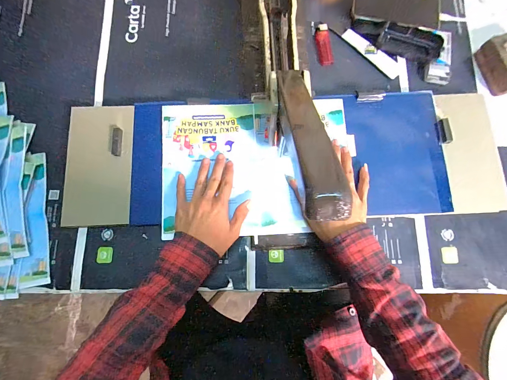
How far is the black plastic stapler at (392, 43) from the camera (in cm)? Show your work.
Opposite edges: (351, 26), (442, 50)
Actual size ≈ 17.4 cm
Size in the image = √((442 - 351)² + (50 - 26)²) = 94 px
Focal length ≈ 260 px
Distance from the camera = focal length · actual size / size in the image = 260 · 17.4 / 94 = 48.1 cm
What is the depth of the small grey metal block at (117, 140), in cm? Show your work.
Opposite edges: (117, 127), (115, 156)
Actual size ≈ 4.9 cm
Size in the image = √((117 - 115)² + (156 - 127)²) = 29 px
Distance from the camera = focal length · actual size / size in the image = 260 · 4.9 / 29 = 43.9 cm
